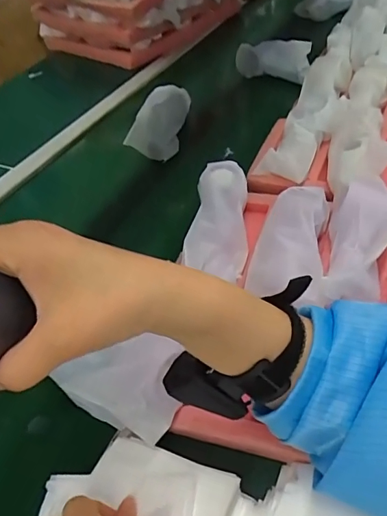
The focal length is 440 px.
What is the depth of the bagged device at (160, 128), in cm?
78.5
